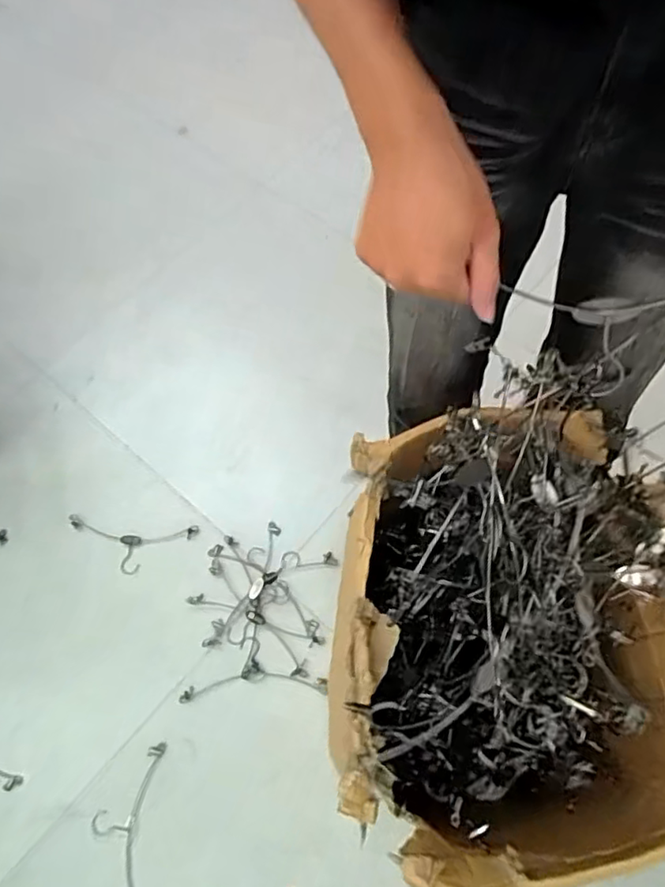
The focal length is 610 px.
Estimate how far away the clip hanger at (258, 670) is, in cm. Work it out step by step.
Endpoints: (179, 694), (327, 683)
True size ≈ 28.3 cm
Size in pixels = sqrt((327 - 179)^2 + (694 - 683)^2) = 148 px
Distance = focal length * true size / size in pixels = 610 * 28.3 / 148 = 116.6 cm
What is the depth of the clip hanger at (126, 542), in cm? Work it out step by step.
Endpoints: (68, 520), (199, 532)
True size ≈ 27.8 cm
Size in pixels = sqrt((199 - 68)^2 + (532 - 520)^2) = 132 px
Distance = focal length * true size / size in pixels = 610 * 27.8 / 132 = 128.5 cm
